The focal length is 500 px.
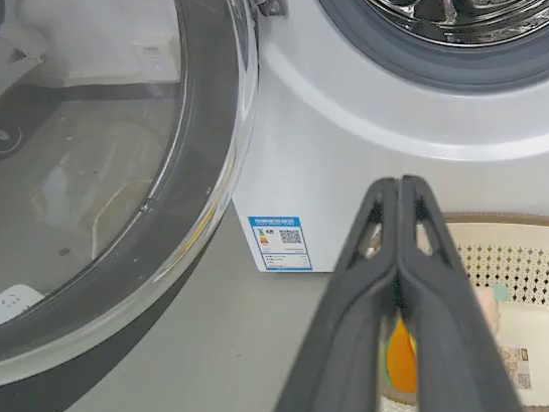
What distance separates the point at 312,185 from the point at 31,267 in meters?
0.342

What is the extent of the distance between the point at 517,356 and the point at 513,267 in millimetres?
108

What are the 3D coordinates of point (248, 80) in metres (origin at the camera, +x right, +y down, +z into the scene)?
(-0.018, -0.084, 0.339)

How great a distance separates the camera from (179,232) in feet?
1.148

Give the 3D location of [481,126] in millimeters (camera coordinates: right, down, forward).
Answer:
(221, -86, 504)

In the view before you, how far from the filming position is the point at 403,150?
21.12 inches

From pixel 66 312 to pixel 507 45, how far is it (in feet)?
1.438

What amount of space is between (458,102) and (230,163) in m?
0.273

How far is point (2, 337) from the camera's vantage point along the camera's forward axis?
11.58 inches

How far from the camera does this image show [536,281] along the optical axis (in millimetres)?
587

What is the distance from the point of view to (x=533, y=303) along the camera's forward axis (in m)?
0.604

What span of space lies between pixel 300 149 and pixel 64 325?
0.327m

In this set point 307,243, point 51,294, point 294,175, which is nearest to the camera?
point 51,294

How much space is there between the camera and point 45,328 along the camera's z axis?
303mm

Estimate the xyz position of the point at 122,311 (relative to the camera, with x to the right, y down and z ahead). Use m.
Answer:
(-0.084, 0.060, 0.321)

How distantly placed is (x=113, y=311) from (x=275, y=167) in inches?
12.42

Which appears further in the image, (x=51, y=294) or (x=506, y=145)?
(x=506, y=145)

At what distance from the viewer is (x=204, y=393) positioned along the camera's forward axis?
675mm

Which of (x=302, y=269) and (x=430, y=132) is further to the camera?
(x=302, y=269)

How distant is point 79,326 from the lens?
307 mm

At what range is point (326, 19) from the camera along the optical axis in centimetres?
47.8

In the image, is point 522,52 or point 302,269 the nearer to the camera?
point 522,52

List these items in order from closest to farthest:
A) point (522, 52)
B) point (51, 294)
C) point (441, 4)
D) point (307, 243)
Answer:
point (51, 294)
point (522, 52)
point (307, 243)
point (441, 4)
